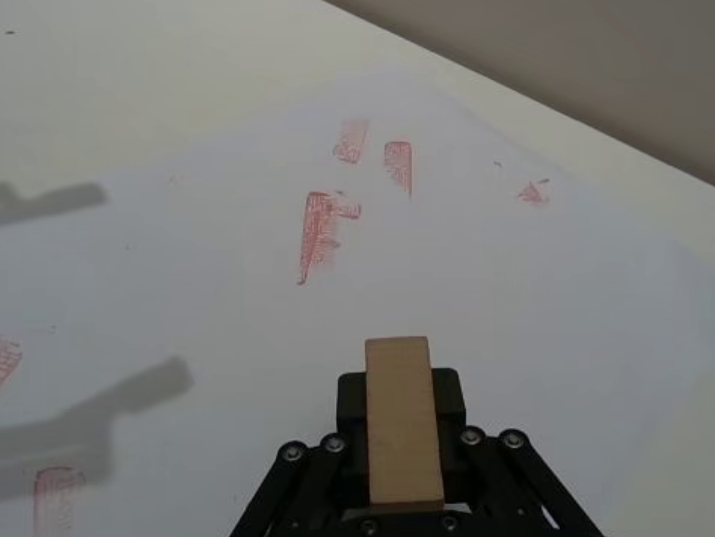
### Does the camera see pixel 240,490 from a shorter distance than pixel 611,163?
Yes.

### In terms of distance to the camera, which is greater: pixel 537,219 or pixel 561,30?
Pixel 561,30.

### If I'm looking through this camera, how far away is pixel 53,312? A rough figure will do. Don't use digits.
Twenty centimetres.

